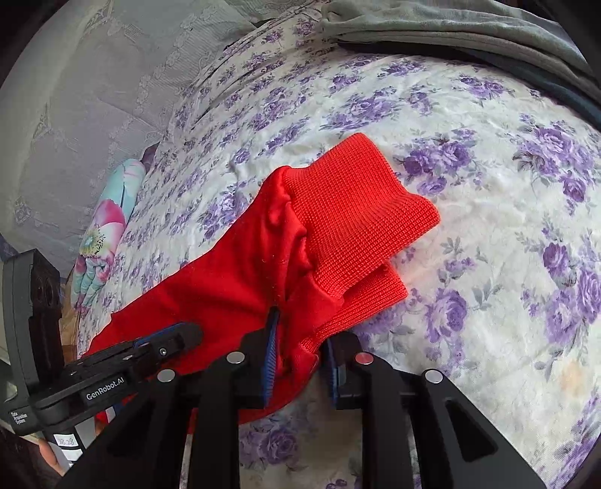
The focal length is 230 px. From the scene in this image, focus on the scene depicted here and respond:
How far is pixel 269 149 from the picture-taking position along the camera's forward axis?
21.9 centimetres

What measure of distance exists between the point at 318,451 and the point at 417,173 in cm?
14.8

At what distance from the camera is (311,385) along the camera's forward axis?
96mm

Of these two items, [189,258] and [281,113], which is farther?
[281,113]

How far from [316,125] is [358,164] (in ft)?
0.402

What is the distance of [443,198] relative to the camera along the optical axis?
0.096 m

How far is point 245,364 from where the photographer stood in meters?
0.073

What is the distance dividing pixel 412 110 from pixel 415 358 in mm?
162

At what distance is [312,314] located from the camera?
0.088m

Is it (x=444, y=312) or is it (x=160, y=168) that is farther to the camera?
(x=160, y=168)

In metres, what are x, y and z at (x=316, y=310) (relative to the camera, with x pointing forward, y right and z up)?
(0.088, 0.006, -0.021)

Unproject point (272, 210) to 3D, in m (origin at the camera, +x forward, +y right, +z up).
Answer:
(0.113, -0.014, 0.023)

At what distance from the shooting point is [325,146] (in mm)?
168

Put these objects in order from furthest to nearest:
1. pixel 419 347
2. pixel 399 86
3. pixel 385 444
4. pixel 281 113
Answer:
pixel 281 113 > pixel 399 86 > pixel 419 347 > pixel 385 444

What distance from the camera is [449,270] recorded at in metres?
0.082

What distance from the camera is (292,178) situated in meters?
0.114

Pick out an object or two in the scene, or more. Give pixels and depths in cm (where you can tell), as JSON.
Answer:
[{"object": "pale patterned wall", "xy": [75, 94]}, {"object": "colourful flowered pillow", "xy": [104, 233], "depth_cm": 42.1}]

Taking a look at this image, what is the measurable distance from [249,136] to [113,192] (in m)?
0.535
